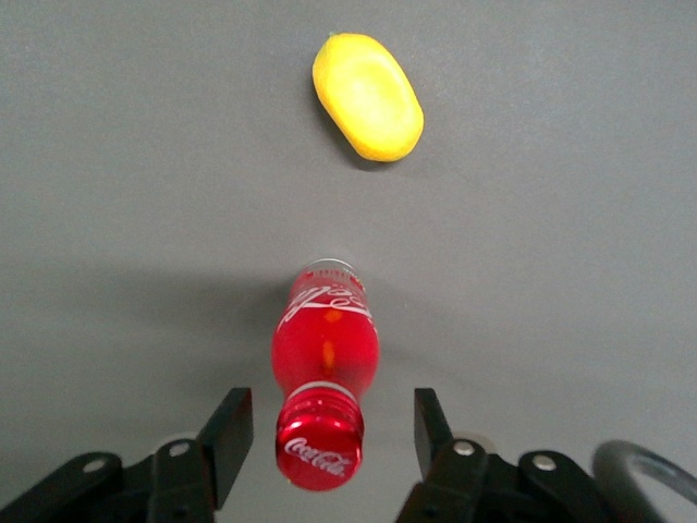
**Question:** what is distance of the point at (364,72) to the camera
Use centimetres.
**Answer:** The point at (364,72) sits about 24.0 centimetres away.

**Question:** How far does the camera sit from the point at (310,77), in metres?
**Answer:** It's about 0.278 metres away.

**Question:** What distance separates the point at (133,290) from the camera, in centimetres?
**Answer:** The point at (133,290) sits about 29.5 centimetres away.

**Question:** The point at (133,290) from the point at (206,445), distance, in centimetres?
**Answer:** The distance is about 22.1 centimetres.

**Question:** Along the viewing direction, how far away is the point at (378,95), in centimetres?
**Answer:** About 24.2 centimetres.

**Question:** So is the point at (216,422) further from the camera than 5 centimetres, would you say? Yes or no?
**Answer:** yes

